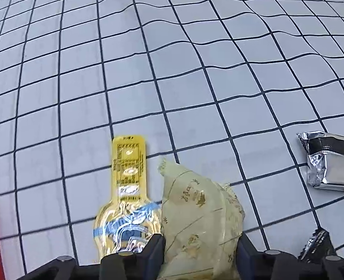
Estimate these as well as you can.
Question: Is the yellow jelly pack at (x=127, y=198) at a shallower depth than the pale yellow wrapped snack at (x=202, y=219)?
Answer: No

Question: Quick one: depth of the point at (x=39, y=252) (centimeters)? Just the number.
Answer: 18.5

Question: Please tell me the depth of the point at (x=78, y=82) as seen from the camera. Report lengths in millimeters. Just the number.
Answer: 258

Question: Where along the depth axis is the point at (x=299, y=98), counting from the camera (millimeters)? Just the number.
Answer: 246

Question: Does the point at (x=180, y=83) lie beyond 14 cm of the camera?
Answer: Yes

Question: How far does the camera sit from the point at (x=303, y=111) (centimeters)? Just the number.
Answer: 23.9

